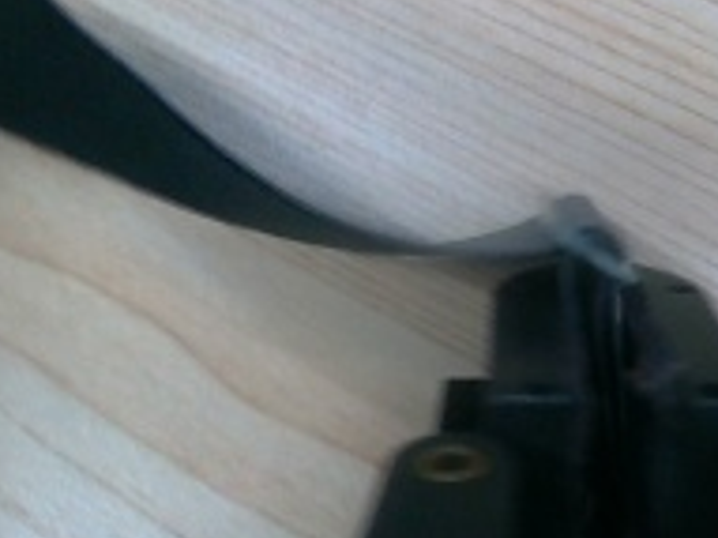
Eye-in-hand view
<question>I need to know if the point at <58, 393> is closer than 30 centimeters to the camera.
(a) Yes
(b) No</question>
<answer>(a)</answer>
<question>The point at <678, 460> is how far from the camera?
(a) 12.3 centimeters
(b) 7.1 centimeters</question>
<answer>(b)</answer>
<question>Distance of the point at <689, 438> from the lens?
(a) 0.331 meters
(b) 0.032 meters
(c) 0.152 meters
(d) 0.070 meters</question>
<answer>(d)</answer>
